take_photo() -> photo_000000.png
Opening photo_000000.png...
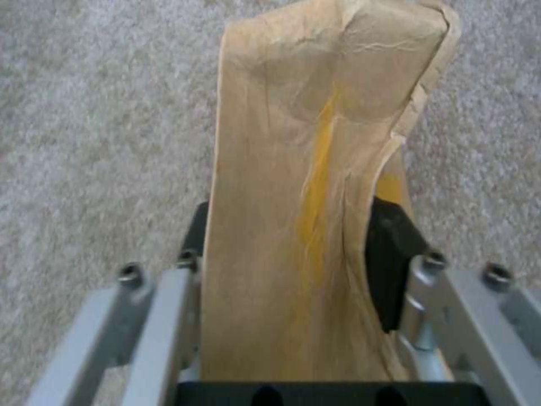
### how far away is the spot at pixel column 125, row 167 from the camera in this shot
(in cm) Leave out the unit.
16.9

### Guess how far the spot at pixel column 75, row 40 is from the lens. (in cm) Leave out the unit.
20.9

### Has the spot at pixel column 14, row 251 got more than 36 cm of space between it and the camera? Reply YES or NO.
NO

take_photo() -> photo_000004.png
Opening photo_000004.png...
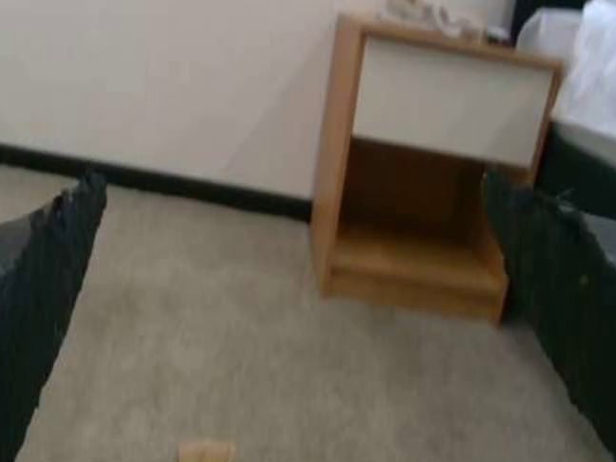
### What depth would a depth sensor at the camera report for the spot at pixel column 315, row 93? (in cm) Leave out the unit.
121.4

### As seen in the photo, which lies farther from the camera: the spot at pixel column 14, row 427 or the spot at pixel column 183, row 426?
spot at pixel column 183, row 426

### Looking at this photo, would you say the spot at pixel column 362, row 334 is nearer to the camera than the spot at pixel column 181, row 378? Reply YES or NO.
NO

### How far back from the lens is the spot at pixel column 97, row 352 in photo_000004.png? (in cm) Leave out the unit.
75.4

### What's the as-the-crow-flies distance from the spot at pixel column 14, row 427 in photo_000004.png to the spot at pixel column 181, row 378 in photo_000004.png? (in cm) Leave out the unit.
71.3

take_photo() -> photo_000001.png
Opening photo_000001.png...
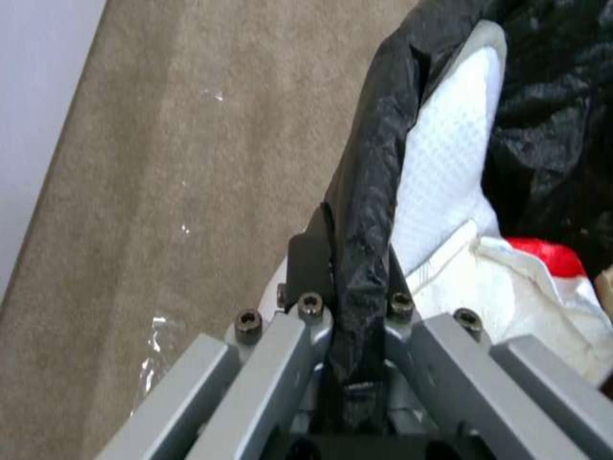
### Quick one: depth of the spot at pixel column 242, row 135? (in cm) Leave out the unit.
58.7

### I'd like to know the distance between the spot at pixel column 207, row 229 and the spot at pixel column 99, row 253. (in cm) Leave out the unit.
16.4

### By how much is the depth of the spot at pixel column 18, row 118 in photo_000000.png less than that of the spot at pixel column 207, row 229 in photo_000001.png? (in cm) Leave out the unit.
33.7

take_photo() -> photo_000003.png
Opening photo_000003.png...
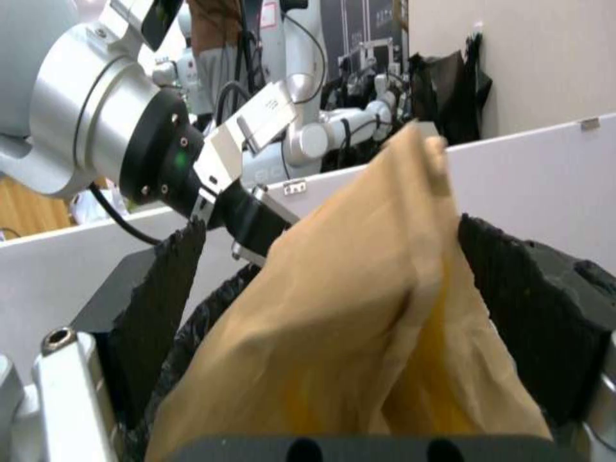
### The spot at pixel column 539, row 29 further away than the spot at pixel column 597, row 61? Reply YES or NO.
YES

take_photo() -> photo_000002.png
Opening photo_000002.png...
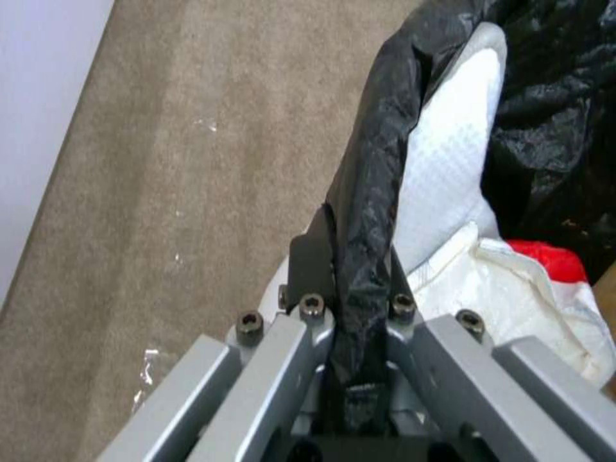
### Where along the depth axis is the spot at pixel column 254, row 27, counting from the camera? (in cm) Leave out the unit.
72.1

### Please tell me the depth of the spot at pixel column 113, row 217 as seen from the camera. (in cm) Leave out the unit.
52.1

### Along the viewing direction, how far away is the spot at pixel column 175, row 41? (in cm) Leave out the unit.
66.2

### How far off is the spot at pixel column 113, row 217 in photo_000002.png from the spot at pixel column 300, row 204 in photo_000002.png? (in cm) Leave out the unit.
32.2

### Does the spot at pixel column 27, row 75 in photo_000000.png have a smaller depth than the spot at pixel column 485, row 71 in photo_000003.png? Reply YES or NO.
YES

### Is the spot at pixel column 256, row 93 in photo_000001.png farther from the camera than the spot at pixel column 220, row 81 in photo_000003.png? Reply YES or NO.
NO

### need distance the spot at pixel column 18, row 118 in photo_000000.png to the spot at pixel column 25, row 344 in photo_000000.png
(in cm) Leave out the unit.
11.9

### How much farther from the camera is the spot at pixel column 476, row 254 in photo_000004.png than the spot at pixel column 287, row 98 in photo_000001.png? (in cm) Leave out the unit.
51.9

